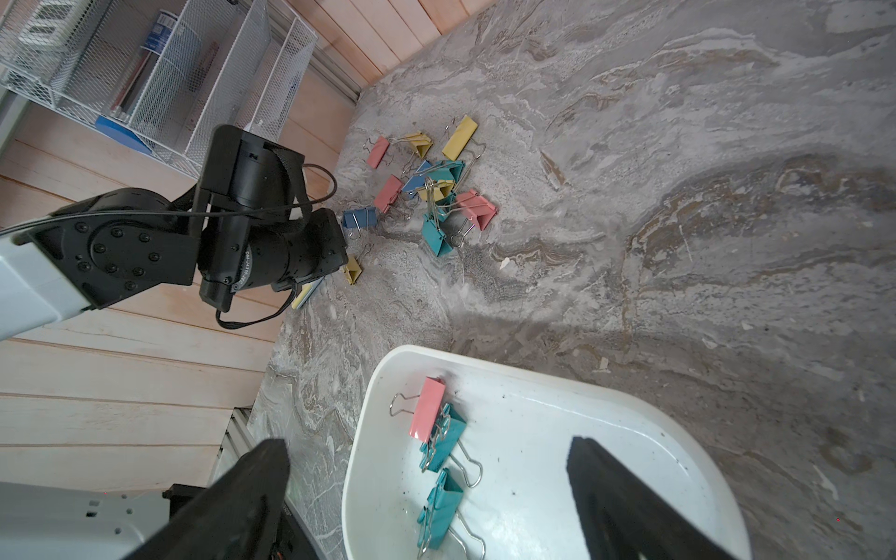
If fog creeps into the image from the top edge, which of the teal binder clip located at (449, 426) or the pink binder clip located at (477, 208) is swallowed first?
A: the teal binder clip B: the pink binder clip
B
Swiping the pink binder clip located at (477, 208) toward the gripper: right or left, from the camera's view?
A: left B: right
A
